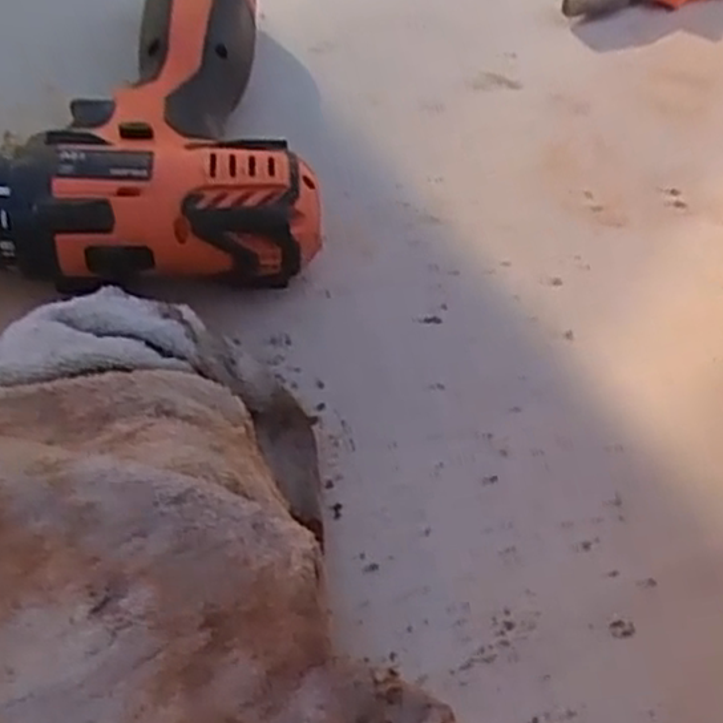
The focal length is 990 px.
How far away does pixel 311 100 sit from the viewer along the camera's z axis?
1.591 ft

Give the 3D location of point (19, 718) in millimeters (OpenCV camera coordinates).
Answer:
(-93, 97, 258)

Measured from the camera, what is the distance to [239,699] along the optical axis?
10.51 inches

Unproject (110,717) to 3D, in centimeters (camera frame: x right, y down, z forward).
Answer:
(-6.9, 9.8, 26.2)

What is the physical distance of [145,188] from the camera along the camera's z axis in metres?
0.376

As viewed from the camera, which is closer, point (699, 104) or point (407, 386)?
point (407, 386)

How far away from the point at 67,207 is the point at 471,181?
0.189 meters

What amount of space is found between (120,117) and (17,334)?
0.375 feet

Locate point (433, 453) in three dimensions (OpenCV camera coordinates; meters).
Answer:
(0.028, 0.035, 0.378)

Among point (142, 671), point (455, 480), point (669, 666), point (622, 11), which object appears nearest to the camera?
point (142, 671)

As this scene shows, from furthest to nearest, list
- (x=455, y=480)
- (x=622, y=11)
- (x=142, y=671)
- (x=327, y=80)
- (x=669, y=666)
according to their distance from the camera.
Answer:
(x=622, y=11), (x=327, y=80), (x=455, y=480), (x=669, y=666), (x=142, y=671)

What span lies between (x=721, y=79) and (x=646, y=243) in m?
0.127

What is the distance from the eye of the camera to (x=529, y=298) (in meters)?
0.428

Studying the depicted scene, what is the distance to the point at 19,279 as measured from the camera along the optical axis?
39.3 centimetres

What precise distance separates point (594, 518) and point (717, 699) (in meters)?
0.073

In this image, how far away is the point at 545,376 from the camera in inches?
15.81

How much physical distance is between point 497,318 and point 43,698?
241 millimetres

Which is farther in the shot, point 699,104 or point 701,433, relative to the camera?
point 699,104

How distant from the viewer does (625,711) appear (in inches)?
12.74

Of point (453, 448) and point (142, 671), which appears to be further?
point (453, 448)

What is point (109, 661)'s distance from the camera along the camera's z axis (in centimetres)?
26.7

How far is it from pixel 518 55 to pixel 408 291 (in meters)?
0.176

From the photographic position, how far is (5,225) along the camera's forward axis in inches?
14.63
